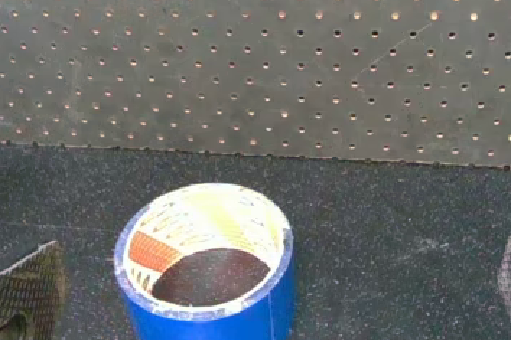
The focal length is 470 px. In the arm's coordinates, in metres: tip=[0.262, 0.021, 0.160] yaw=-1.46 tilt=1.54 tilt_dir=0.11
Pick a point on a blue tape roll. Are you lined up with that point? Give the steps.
Blue tape roll: pixel (238, 327)
Where the gripper would land if lowered straight down: below the picture
Error right in the picture ≈ -0.025 m
Error up in the picture ≈ 0.061 m
Picture right, in the arm's axes = (cos(yaw), sin(yaw)) = (cos(-1.46), sin(-1.46)) = (0.111, -0.994)
Picture up, in the arm's axes = (-sin(yaw), cos(yaw)) = (0.994, 0.111)
Move = error right × picture right + error up × picture up = -0.025 × (0.111, -0.994) + 0.061 × (0.994, 0.111) = (0.058, 0.032) m
Target = tip + move = (0.262, 0.021) + (0.058, 0.032) = (0.320, 0.053) m
Distance to move = √(0.058² + 0.032²) = 0.066 m
Lined up (within 0.02 m)? 0.066 ≥ 0.02, so no
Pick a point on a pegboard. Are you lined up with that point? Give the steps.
Pegboard: pixel (419, 0)
Where the gripper would land if lowered straight down: below the picture
Error right in the picture ≈ 0.085 m
Error up in the picture ≈ 0.230 m
Picture right, in the arm's axes = (cos(yaw), sin(yaw)) = (cos(-1.46), sin(-1.46)) = (0.111, -0.994)
Picture up, in the arm's axes = (-sin(yaw), cos(yaw)) = (0.994, 0.111)
Move = error right × picture right + error up × picture up = 0.085 × (0.111, -0.994) + 0.230 × (0.994, 0.111) = (0.238, -0.059) m
Target = tip + move = (0.262, 0.021) + (0.238, -0.059) = (0.500, -0.038) m
Distance to move = √(0.238² + (-0.059)²) = 0.245 m
Lined up (within 0.02 m)? 0.245 ≥ 0.02, so no
